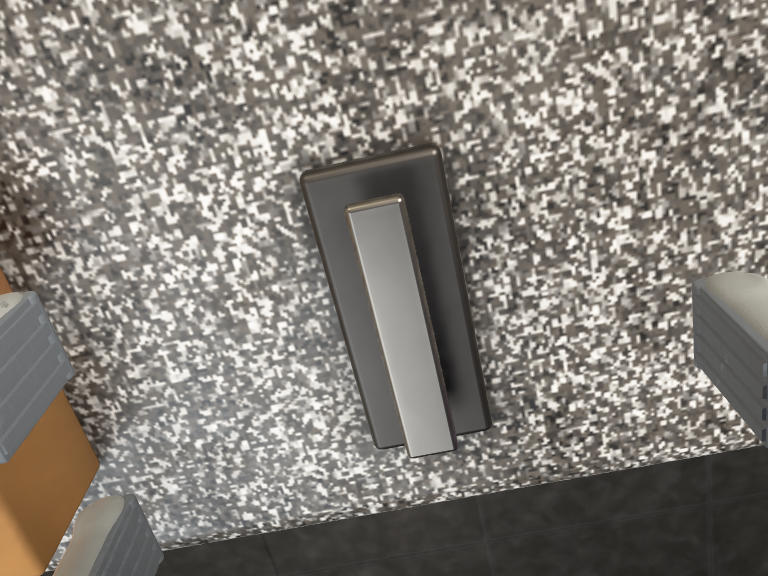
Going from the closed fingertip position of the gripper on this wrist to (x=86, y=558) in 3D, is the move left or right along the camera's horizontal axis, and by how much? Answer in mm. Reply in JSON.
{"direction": "left", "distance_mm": 63}

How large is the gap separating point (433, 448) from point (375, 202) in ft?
0.298

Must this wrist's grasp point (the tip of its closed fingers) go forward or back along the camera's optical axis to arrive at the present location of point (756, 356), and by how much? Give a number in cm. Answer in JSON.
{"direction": "back", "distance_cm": 3.3}

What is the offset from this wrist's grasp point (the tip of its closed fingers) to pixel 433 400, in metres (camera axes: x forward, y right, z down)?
(0.081, 0.015, 0.017)

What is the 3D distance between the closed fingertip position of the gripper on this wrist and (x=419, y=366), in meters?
0.076

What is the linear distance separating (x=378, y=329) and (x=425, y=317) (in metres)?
0.015

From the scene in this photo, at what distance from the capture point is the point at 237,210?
230 mm

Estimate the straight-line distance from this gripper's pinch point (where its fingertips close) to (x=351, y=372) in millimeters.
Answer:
106

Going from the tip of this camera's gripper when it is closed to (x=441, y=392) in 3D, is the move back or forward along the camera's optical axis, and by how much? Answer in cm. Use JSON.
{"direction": "forward", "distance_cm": 8.0}

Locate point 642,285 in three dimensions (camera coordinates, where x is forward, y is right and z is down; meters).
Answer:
(0.244, 0.089, -0.001)

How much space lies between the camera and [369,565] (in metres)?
1.323

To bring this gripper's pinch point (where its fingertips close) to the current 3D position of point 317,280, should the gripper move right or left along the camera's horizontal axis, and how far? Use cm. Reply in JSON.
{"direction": "left", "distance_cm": 2.4}

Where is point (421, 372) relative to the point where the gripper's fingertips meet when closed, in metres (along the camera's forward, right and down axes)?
(0.076, 0.011, 0.008)

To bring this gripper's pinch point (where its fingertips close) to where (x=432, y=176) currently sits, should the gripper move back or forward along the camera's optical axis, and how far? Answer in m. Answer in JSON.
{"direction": "forward", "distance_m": 0.064}

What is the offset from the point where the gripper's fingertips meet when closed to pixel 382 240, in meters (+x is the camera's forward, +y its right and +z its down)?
(0.056, -0.002, -0.034)

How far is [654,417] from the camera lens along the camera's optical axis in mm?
268

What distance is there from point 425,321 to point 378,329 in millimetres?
15

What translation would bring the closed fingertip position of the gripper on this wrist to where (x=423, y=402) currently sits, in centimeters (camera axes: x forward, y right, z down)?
(8.1, 1.2, 1.8)

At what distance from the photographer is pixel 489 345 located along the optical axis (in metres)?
0.254

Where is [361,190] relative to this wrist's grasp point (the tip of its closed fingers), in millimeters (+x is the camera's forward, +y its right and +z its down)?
(66, -8, -50)
